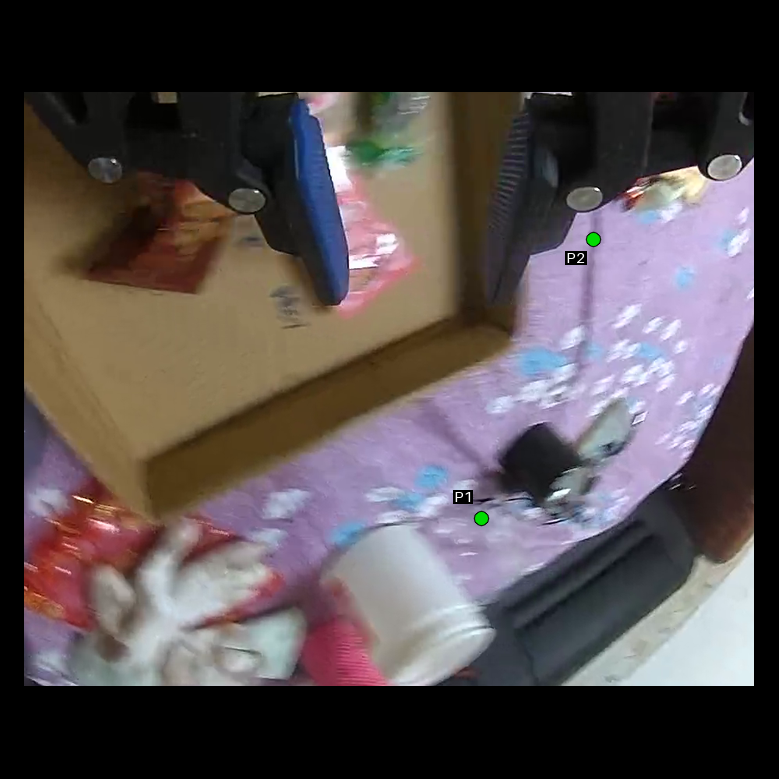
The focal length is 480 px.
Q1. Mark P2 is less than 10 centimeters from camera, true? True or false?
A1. false

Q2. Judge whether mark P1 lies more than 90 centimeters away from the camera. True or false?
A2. false

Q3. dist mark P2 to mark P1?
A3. approx. 25.6 centimeters

